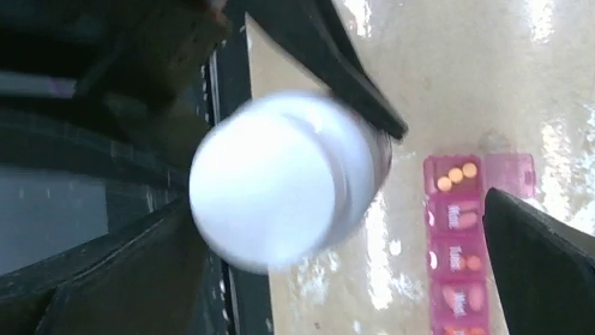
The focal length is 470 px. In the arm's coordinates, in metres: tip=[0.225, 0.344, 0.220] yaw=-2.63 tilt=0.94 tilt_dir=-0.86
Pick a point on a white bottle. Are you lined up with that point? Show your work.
White bottle: pixel (288, 174)
Where the gripper would land, going straight down: (345, 199)
Offset right in the image ≈ -0.004 m
Offset up in the image ≈ 0.009 m
Image right, in the arm's axes = (cos(yaw), sin(yaw)) = (cos(-2.63), sin(-2.63)) = (-0.872, -0.490)
Image up, in the arm's axes = (-sin(yaw), cos(yaw)) = (0.490, -0.872)
Move = offset right · image right + offset up · image up = -0.004 · (-0.872, -0.490) + 0.009 · (0.490, -0.872) = (0.008, -0.006) m
New position = tip + move = (0.225, 0.344) + (0.008, -0.006) = (0.233, 0.338) m
Distance to move = √(0.008² + (-0.006)²) = 0.010 m
Lined up (within 0.02 m)? 0.010 < 0.02, so yes
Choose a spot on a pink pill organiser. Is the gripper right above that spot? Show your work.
Pink pill organiser: pixel (456, 180)
Where the gripper would land, going straight down: (345, 199)
Offset right in the image ≈ 0.024 m
Offset up in the image ≈ -0.002 m
Image right, in the arm's axes = (cos(yaw), sin(yaw)) = (cos(-2.63), sin(-2.63)) = (-0.872, -0.490)
Image up, in the arm's axes = (-sin(yaw), cos(yaw)) = (0.490, -0.872)
Move = offset right · image right + offset up · image up = 0.024 · (-0.872, -0.490) + (-0.002) · (0.490, -0.872) = (-0.022, -0.010) m
New position = tip + move = (0.225, 0.344) + (-0.022, -0.010) = (0.203, 0.334) m
Distance to move = √((-0.022)² + (-0.010)²) = 0.024 m
Lined up (within 0.02 m)? 0.024 ≥ 0.02, so no
